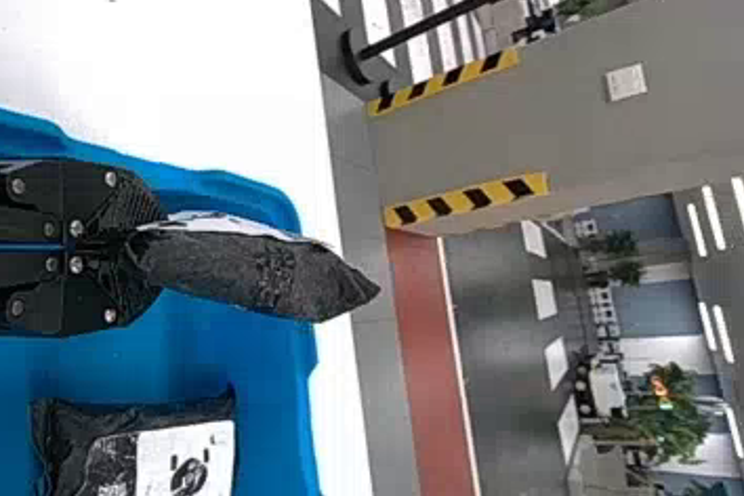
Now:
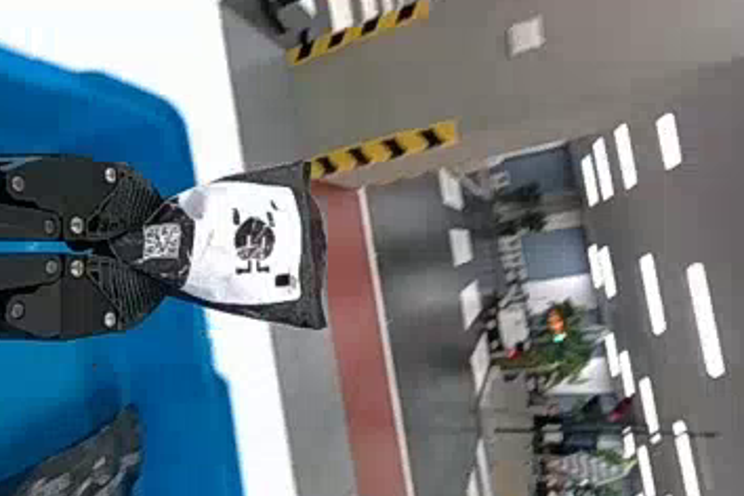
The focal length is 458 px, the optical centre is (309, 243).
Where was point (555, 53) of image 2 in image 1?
[657, 100]
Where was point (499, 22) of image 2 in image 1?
[595, 70]
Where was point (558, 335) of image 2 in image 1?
[663, 403]
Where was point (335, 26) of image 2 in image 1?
[416, 77]
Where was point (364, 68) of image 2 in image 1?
[447, 118]
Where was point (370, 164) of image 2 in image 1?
[452, 215]
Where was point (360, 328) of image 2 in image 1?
[436, 386]
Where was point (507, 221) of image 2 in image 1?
[597, 272]
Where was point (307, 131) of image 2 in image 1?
[387, 180]
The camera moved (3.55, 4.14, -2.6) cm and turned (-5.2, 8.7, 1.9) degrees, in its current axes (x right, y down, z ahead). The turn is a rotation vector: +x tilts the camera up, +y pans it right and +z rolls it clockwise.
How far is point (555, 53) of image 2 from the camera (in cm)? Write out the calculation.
In image 1: (657, 100)
Lens distortion: small
With the camera's turn undone = (657, 100) rotated by (5.2, -8.7, -1.9) degrees = (562, 59)
Disparity in x = 562 - 555 = 7 px, too small to triangulate
Depth ≈ 195.0 cm
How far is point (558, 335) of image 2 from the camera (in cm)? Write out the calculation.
In image 1: (663, 403)
Lens distortion: small
With the camera's turn undone = (663, 403) rotated by (5.2, -8.7, -1.9) degrees = (560, 336)
Disparity in x = 560 - 558 = 2 px, too small to triangulate
Depth ≈ 839.6 cm
